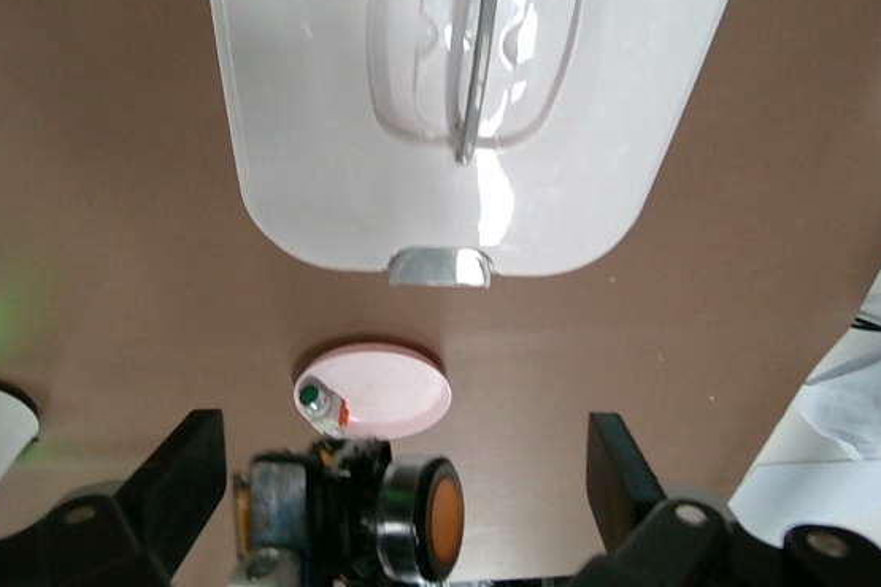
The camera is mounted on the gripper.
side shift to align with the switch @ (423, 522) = right: 0.003m
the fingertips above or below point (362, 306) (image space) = below
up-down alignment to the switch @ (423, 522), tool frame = down: 0.042m
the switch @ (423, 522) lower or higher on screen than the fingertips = lower
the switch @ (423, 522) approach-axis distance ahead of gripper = 0.032m
